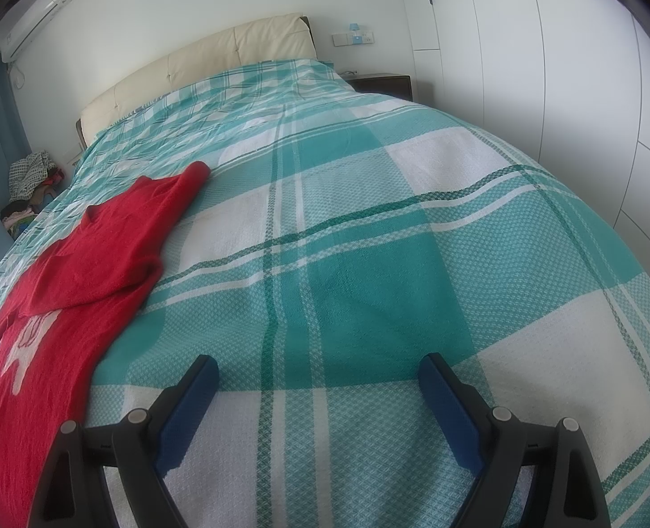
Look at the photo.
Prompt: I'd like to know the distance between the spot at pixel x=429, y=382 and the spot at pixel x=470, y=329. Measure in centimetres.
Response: ~3 centimetres

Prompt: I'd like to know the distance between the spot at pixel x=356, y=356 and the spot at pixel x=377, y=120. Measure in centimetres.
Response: ~24 centimetres

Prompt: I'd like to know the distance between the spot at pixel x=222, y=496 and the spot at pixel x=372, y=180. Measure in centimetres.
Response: ~19 centimetres

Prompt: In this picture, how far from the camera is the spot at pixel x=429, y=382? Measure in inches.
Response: ~3 inches

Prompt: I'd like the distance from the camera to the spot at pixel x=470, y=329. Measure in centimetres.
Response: ~10 centimetres

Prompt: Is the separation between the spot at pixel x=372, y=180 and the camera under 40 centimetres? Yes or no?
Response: Yes

